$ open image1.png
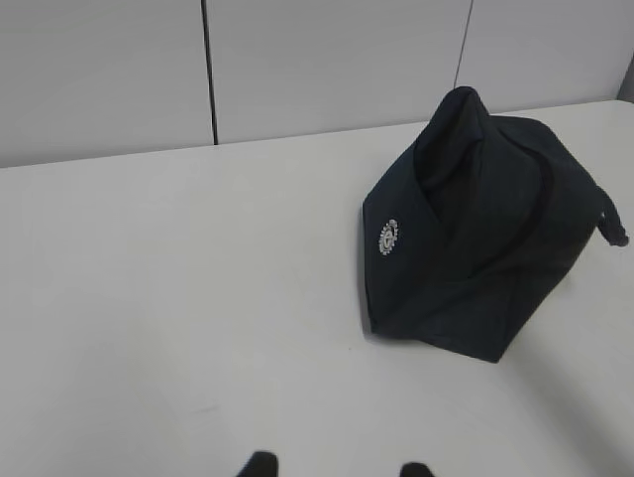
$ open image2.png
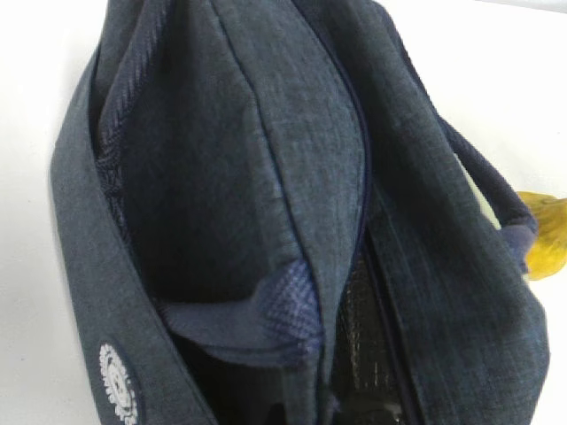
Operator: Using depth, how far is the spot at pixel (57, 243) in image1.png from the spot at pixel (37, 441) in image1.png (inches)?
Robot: roughly 7.5 inches
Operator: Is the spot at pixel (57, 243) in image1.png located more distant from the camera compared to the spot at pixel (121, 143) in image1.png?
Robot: no
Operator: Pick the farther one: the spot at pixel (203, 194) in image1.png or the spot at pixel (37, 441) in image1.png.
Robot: The spot at pixel (203, 194) in image1.png, by depth.
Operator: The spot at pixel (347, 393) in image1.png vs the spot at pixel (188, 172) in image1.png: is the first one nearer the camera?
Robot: yes
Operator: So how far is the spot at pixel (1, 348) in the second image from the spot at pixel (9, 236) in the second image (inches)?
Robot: Straight line: 2.3 inches.
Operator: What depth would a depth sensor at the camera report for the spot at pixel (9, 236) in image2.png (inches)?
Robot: About 9.6 inches.
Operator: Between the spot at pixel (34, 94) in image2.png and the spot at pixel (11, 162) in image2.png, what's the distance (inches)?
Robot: The distance is about 1.8 inches.
